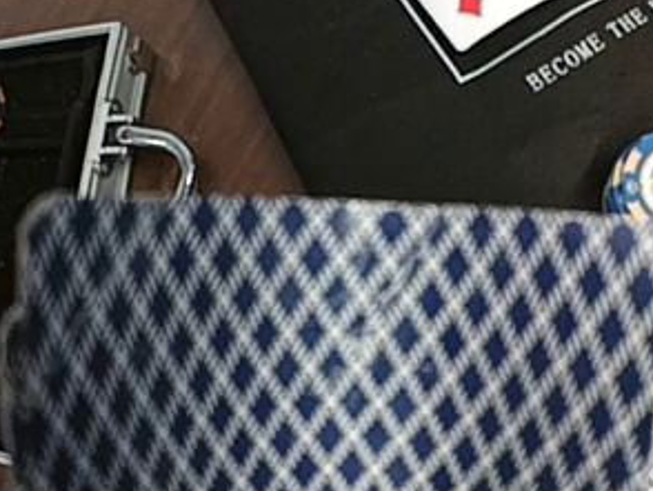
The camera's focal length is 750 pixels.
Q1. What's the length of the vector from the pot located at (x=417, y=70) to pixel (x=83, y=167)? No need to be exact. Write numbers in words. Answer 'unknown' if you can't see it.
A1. unknown

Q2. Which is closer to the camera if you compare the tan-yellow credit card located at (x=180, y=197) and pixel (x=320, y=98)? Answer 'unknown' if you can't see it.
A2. unknown

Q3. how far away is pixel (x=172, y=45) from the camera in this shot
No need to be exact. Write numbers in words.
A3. thirty-five centimetres

